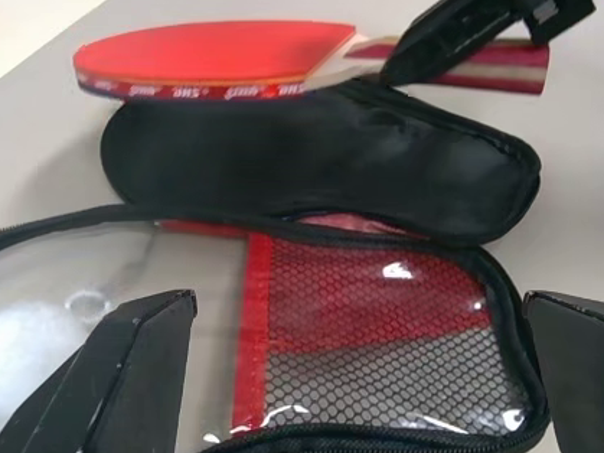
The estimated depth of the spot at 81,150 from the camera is 37 centimeters.
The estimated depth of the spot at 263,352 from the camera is 22 centimeters.
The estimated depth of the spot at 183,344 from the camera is 10 centimeters.
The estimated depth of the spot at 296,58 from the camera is 31 centimeters.
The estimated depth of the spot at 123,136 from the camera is 35 centimeters.
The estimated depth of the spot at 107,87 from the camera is 30 centimeters.
